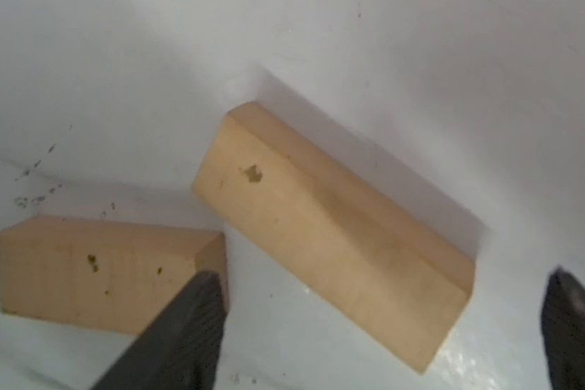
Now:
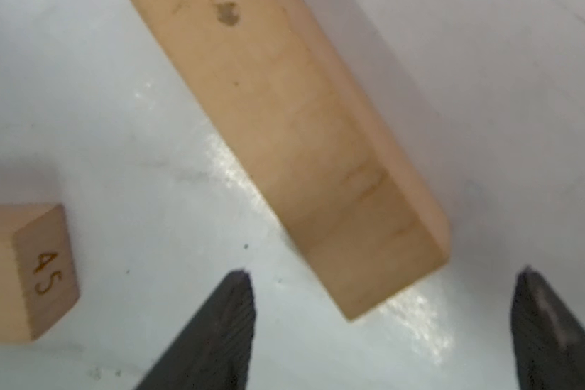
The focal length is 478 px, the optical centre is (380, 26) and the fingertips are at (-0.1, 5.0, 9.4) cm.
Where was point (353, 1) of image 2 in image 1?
[478, 94]
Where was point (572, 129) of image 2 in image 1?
out of view
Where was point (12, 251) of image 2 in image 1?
[193, 269]
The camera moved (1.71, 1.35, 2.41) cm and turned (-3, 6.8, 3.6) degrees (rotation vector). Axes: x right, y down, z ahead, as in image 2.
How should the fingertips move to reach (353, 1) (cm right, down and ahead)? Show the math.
In image 1: (478, 94)
Lens distortion: small
Corrected for the turn = (478, 94) rotated by (3, -6.8, -3.6) degrees = (423, 63)
Disparity in x = 423 - 353 = 70 px
Pixels from centre = 423 - 380 = 43 px
Depth = (focal length · move right - pixels from centre · move ahead) / disparity = (478 · 1.71 - 43 · 2.41) / 70 = (817.38 - 103.63) / 70 = 713.75 / 70 = 10.2 cm
Right of the camera = (x - centre x) · depth / focal length = (353 - 380) · 10.2 / 478 = -0.6 cm
Down from the camera = (y - centre y) · depth / focal length = (1 - 26) · 10.2 / 478 = -0.5 cm
From the fingertips = (right, down, depth) - fingertips = (-0.6, -0.5, 10.2) - (-0.1, 5.0, 9.4) = (-0.5, -5.5, 0.8) cm
Between the fingers? no
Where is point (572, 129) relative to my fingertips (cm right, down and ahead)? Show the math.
In image 1: out of view, so can't triangulate
Depth ≈ 9.8 cm
Right of the camera = (x - centre x) · depth / focal length = (572 - 380) · 9.8 / 478 = 3.9 cm
Down from the camera = (y - centre y) · depth / focal length = (129 - 26) · 9.8 / 478 = 2.1 cm
From the fingertips = (right, down, depth) - fingertips = (3.9, 2.1, 9.8) - (-0.1, 5.0, 9.4) = (4.0, -2.9, 0.4) cm
Between the fingers? no
